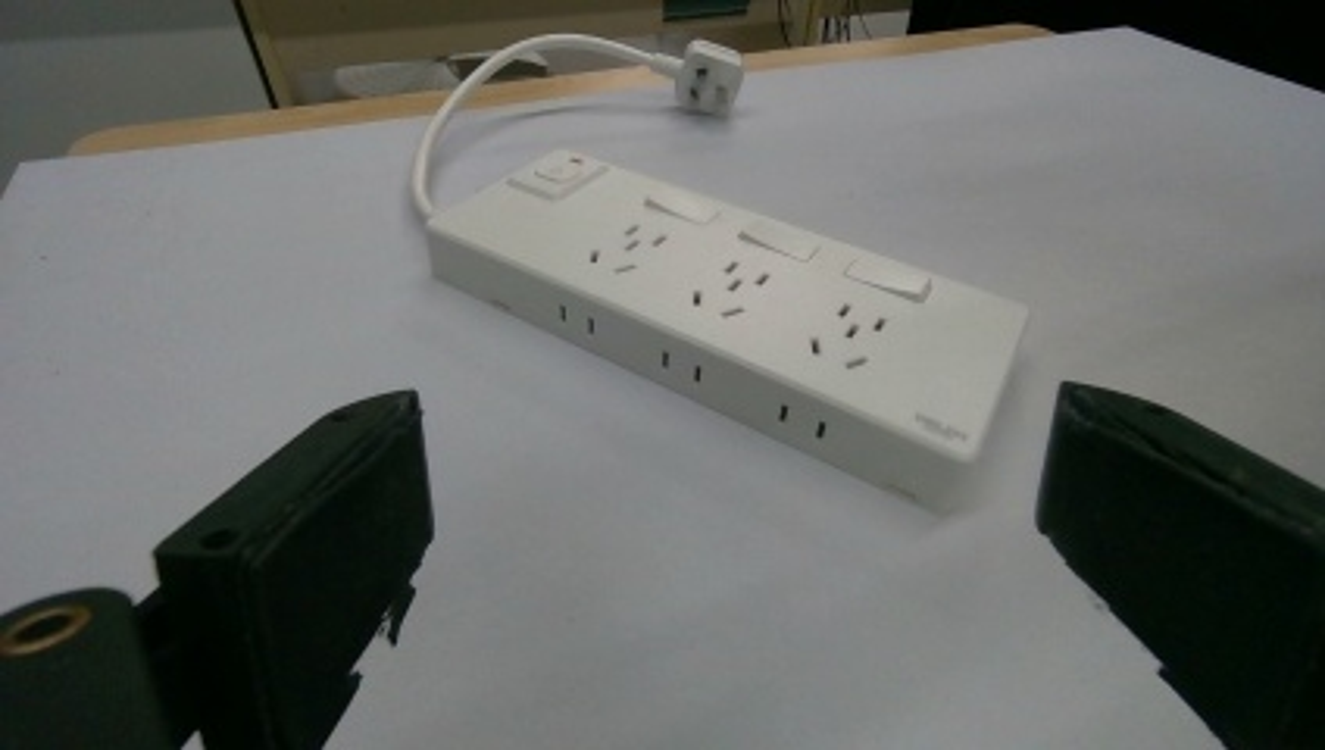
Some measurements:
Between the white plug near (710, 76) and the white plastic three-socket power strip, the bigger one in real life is the white plastic three-socket power strip.
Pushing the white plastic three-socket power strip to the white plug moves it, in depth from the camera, farther
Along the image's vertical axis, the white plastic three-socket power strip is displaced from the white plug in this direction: down.
